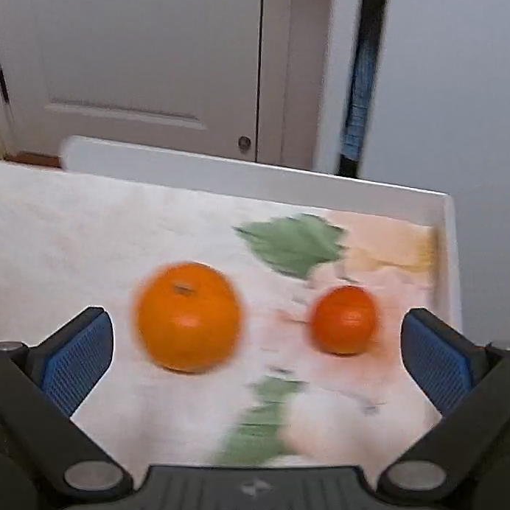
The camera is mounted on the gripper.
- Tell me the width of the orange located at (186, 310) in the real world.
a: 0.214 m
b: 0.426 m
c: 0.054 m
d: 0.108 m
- c
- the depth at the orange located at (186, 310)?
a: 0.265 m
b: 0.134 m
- a
